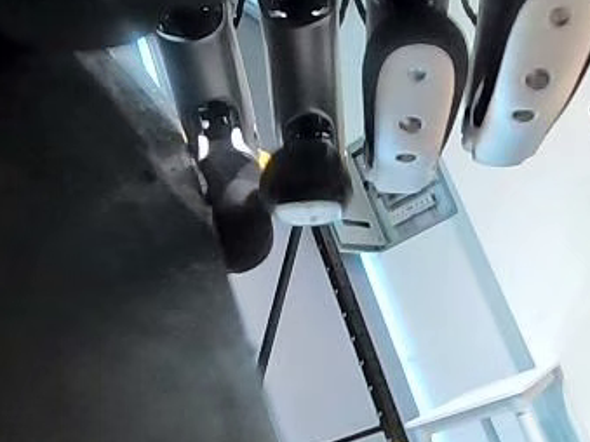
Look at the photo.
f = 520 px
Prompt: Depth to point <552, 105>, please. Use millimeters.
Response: 80 mm

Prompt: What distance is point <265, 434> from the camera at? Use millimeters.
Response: 76 mm

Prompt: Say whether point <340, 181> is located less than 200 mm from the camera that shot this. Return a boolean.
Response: true

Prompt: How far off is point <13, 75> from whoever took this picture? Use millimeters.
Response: 85 mm

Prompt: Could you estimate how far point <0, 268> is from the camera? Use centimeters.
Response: 7.1 cm

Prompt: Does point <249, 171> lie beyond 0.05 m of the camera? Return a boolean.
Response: true

